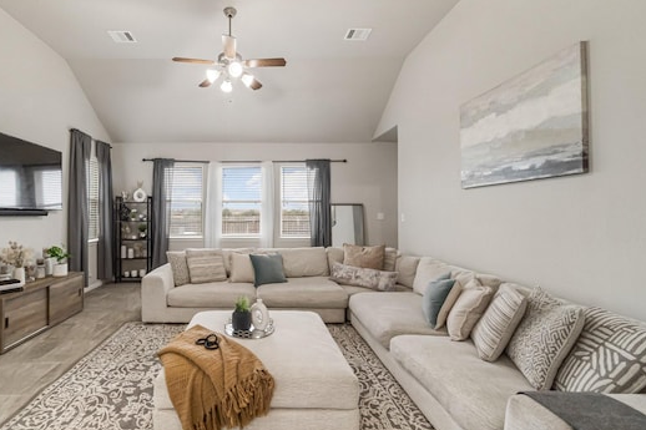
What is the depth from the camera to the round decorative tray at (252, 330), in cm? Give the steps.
Edges: (223, 328), (274, 331)
Real size parallel to the image plane ≈ 36.0 cm
Apparent size = √((274 - 223)² + (331 - 328)²) = 51 px
Focal length ≈ 310 px
Depth = focal length · real size / apparent size = 310 · 36.0 / 51 = 218.8 cm
